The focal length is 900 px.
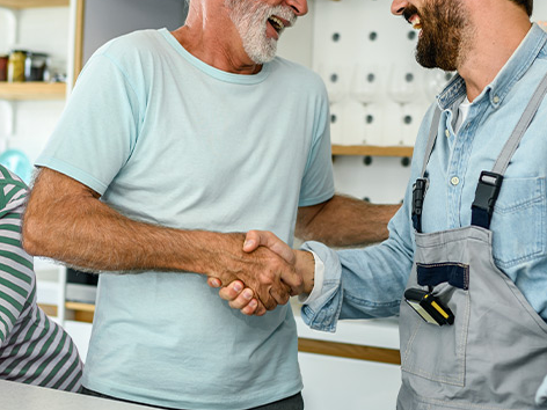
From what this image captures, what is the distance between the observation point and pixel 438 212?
4.95 feet

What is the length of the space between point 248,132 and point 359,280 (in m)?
0.37

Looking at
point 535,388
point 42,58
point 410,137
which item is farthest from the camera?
point 42,58

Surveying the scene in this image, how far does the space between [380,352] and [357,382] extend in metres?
0.12

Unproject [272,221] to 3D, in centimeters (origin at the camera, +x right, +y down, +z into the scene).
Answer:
(0, 3, 180)

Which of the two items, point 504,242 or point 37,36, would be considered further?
point 37,36

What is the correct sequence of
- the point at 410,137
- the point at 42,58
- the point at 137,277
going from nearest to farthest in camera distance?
the point at 137,277 < the point at 410,137 < the point at 42,58

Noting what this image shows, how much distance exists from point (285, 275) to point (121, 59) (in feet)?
1.68

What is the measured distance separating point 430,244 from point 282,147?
17.7 inches

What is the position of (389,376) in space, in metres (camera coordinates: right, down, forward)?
(0.35, 0.52, 2.74)

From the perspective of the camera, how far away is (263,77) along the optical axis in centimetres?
186

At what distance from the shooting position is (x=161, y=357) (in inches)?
66.0

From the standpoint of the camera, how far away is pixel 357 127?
3292 millimetres

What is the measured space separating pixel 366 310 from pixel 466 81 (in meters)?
0.47

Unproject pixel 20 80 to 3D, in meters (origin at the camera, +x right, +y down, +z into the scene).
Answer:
(-1.17, -0.58, 4.17)

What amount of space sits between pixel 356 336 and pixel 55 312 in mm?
1408

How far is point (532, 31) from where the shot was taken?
4.75 feet

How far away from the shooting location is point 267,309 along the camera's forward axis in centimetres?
165

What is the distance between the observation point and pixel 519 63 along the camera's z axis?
56.3 inches

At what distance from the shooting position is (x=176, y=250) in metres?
1.61

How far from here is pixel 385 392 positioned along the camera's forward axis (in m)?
2.75

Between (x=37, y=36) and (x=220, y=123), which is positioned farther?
(x=37, y=36)

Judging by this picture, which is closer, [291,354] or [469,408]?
[469,408]
